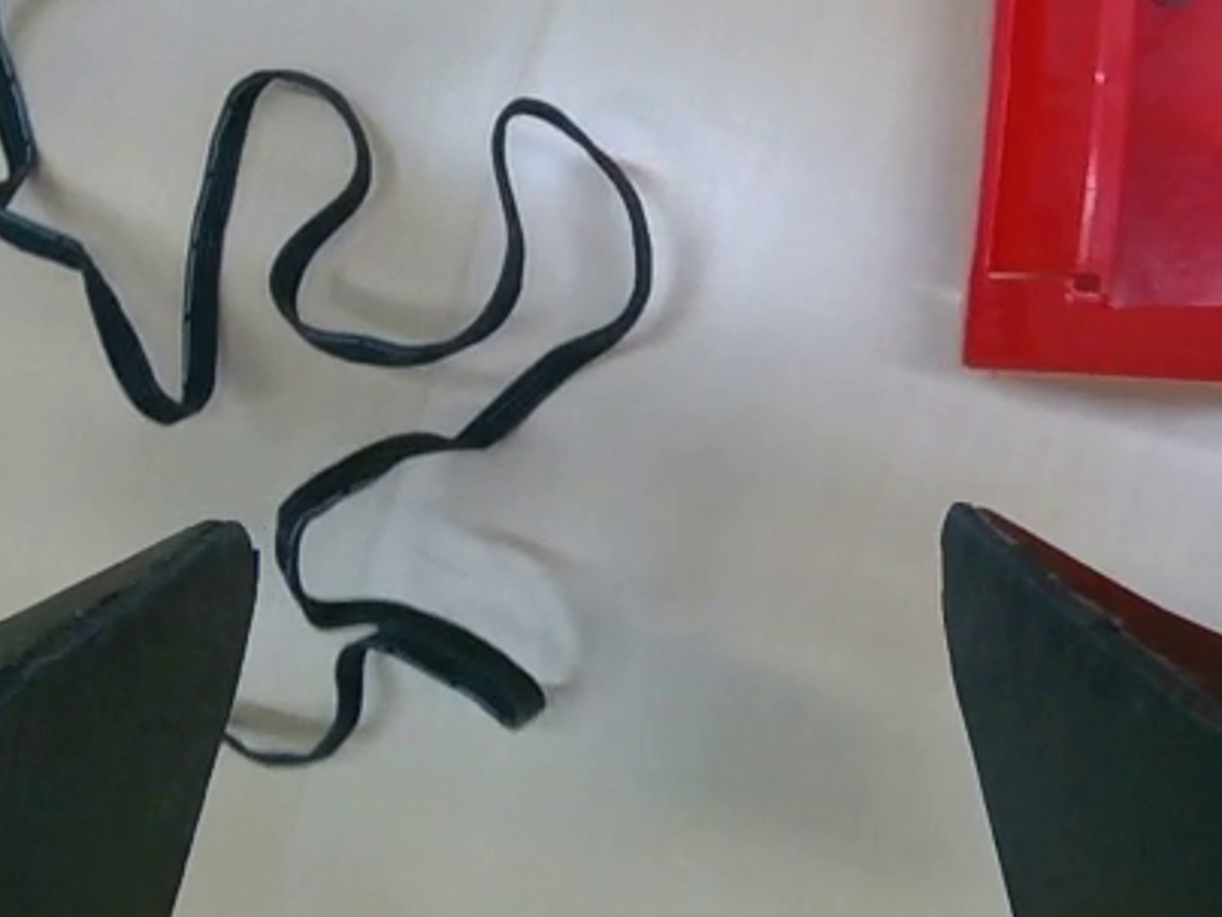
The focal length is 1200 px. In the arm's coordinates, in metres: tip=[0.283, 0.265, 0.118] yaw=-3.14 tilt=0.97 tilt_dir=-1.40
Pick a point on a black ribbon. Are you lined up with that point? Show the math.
Black ribbon: pixel (403, 631)
Spot straight below the gripper: (725, 519)
Offset right in the picture ≈ -0.068 m
Offset up in the picture ≈ -0.023 m
Picture right, in the arm's axes = (cos(yaw), sin(yaw)) = (cos(-3.14), sin(-3.14)) = (-1.000, -0.002)
Picture up, in the arm's axes = (-sin(yaw), cos(yaw)) = (0.002, -1.000)
Move = offset right × picture right + offset up × picture up = -0.068 × (-1.000, -0.002) + (-0.023) × (0.002, -1.000) = (0.068, 0.023) m
Target = tip + move = (0.283, 0.265) + (0.068, 0.023) = (0.351, 0.288) m
Distance to move = √(0.068² + 0.023²) = 0.072 m
Lined up (within 0.02 m)? 0.072 ≥ 0.02, so no
